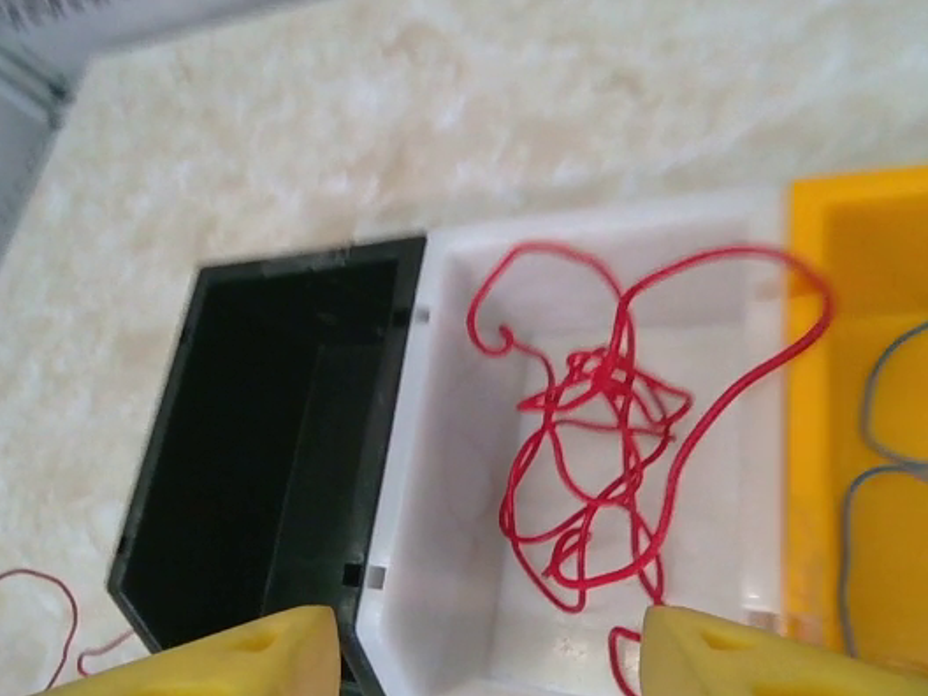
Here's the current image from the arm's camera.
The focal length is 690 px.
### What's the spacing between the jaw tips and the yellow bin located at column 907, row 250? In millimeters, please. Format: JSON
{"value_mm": 181}

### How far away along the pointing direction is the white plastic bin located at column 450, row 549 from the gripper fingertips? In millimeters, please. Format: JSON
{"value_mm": 122}

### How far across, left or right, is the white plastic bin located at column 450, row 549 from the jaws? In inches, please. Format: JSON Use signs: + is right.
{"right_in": -0.5}

